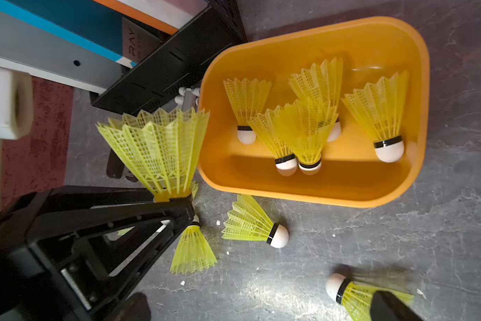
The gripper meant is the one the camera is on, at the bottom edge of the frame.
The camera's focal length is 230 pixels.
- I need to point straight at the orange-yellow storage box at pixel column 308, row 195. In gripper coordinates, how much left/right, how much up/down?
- Right: 4.8 centimeters / down: 3.5 centimeters
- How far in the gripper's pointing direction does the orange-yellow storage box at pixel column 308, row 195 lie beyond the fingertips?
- Around 14.0 centimeters
